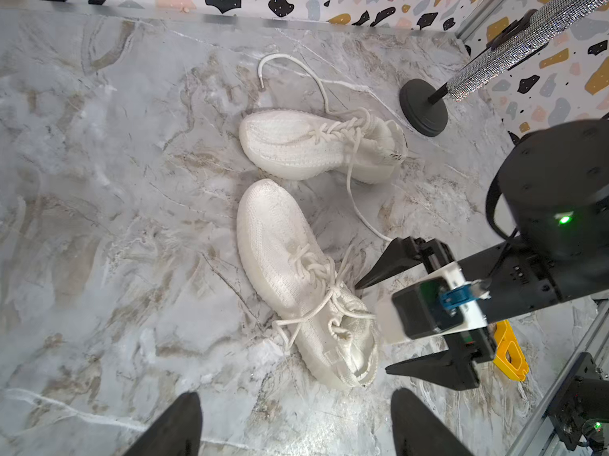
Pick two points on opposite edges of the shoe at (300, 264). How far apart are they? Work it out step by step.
Real size ≈ 23.1 cm
Opposite edges: (257, 181), (363, 385)
Apparent size = sqrt((363 - 257)^2 + (385 - 181)^2) = 230 px
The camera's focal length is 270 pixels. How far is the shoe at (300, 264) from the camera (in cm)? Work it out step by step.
Depth = focal length * real size / apparent size = 270 * 23.1 / 230 = 27.1 cm
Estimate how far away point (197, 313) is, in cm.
27.7
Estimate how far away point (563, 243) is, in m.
0.16
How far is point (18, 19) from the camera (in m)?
0.28
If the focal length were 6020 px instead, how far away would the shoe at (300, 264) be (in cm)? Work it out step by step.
Depth = focal length * real size / apparent size = 6020 * 23.1 / 230 = 604.6 cm
